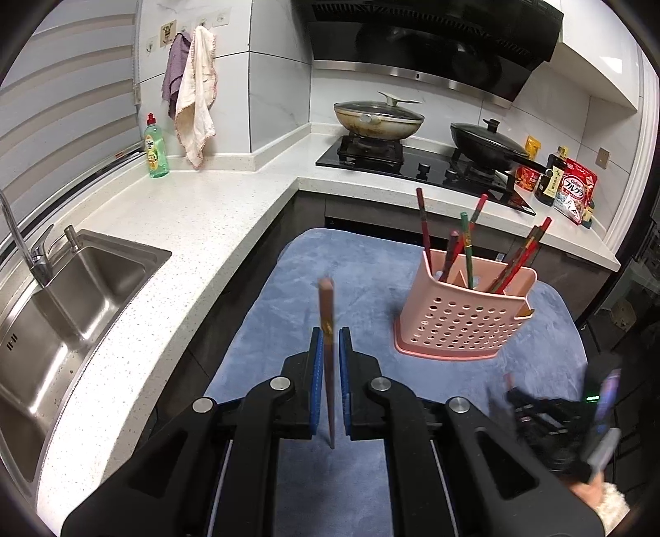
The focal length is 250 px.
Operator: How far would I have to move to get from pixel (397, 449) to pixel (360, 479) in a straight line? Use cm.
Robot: about 25 cm
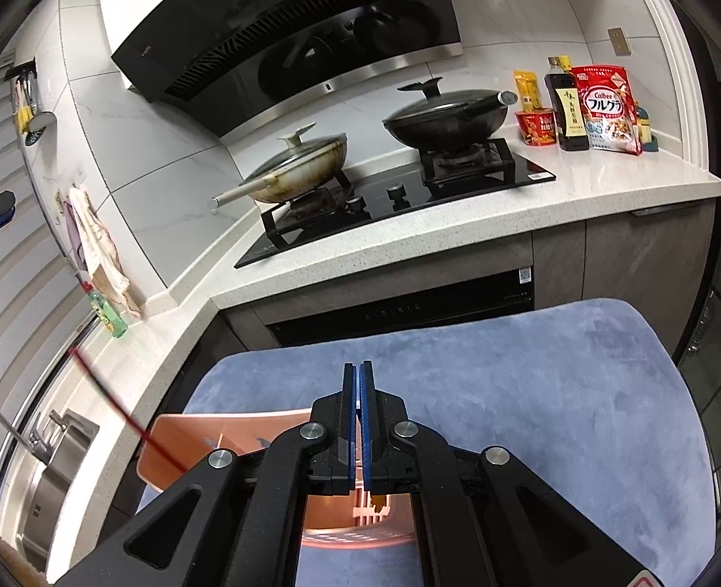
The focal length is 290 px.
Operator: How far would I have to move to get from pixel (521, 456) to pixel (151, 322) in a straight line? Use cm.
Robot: about 88 cm
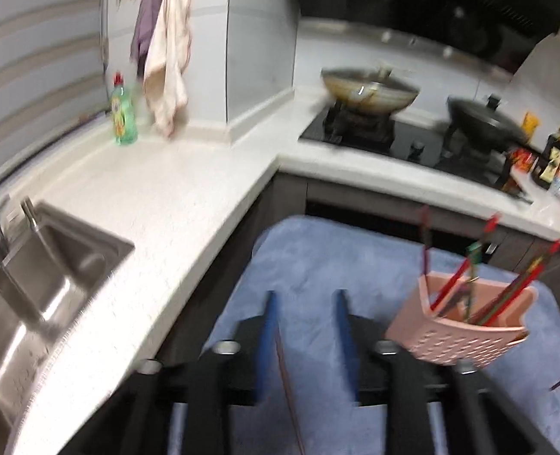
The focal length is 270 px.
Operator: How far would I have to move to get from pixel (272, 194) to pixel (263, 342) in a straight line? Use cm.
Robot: about 65 cm
